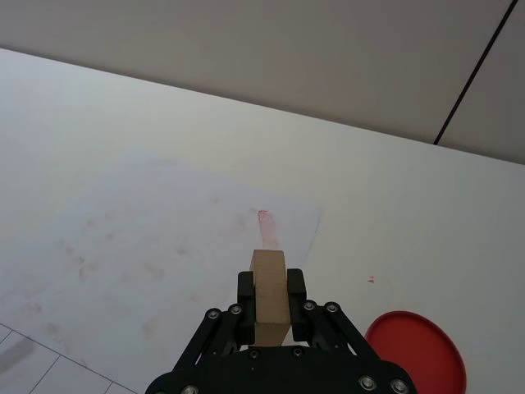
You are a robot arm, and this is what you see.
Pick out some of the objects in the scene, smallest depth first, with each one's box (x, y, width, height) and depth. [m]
1. red round plate: [366, 311, 100, 83], 0.222 m
2. white paper sheet: [0, 154, 321, 238], 0.243 m

